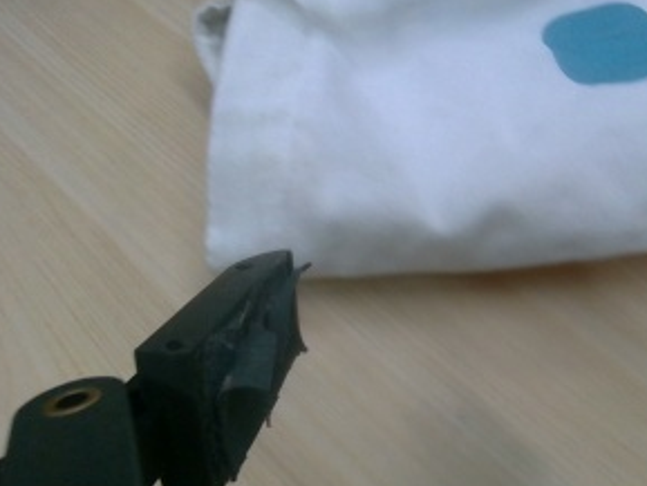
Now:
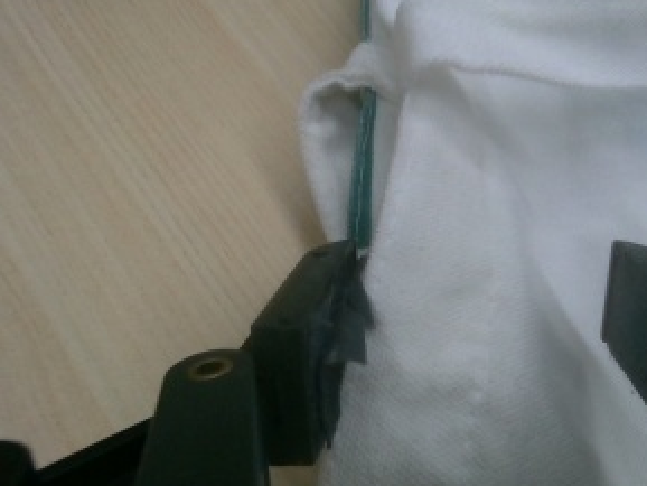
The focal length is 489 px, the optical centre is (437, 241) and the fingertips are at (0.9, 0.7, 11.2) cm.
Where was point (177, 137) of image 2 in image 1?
[122, 77]
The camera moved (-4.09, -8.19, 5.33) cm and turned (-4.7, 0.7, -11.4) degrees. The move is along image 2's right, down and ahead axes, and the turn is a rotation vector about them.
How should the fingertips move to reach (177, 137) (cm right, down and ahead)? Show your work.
Same point in image 1: (122, 77)
Lens distortion: small
Corrected for the turn = (122, 77) rotated by (4.7, -0.7, 11.4) degrees = (146, -34)
Parallax in y = -34 - 137 = -171 px
Pixels from centre = -34 - 241 = -275 px
Depth = (focal length * move down - pixels from centre * move ahead) / parallax = (489 * (-8.19) - (-275) * 5.33) / (-171) = (-4004.91 - (-1465.75)) / (-171) = -2539.16 / (-171) = 14.8 cm
Right of the camera = (x - centre x) * depth / focal length = (177 - 437) * 14.8 / 489 = -7.9 cm
Down from the camera = (y - centre y) * depth / focal length = (137 - 241) * 14.8 / 489 = -3.1 cm
Offset = (right, down, depth) - fingertips = (-7.9, -3.1, 14.8) - (0.9, 0.7, 11.2) = (-8.8, -3.8, 3.6) cm
Between the fingers? no
